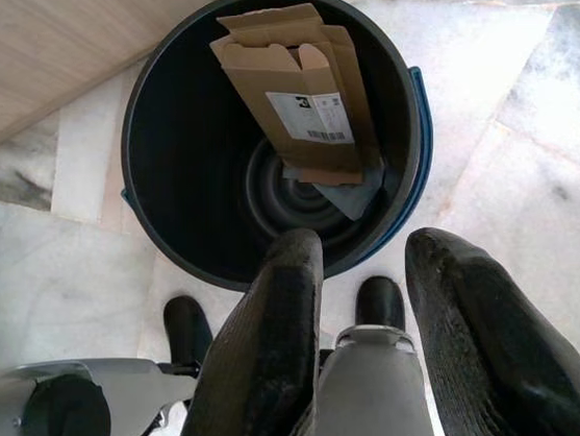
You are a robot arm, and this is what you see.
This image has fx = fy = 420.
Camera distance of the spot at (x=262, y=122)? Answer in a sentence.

I'd say 20.9 inches.

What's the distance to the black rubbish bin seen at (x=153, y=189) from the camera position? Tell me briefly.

Roughly 17.6 inches from the viewpoint.

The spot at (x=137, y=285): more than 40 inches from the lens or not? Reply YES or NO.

NO

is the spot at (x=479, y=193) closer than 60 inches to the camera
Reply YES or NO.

YES

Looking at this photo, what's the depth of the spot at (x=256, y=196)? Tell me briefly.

Close to 25.7 inches.

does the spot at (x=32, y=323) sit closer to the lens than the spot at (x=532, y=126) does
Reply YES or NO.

NO

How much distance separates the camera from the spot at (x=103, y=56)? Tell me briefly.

Roughly 24.7 inches from the viewpoint.

